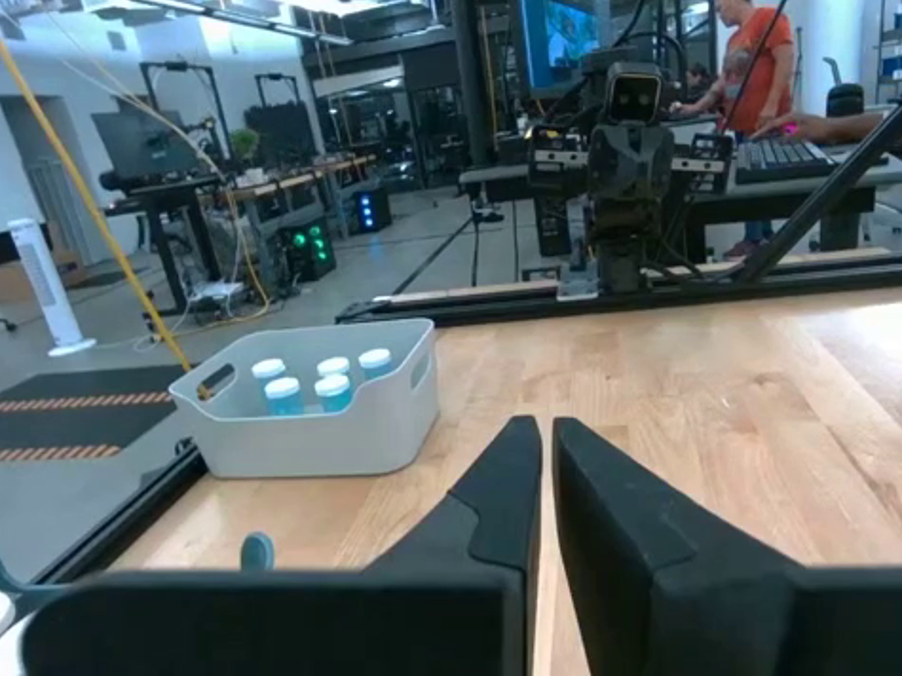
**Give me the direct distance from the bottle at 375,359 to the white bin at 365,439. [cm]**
9.1 centimeters.

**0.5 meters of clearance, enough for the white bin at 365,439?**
Yes.

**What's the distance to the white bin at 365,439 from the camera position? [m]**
0.451 meters.

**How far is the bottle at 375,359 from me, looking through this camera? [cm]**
52.2 centimeters.

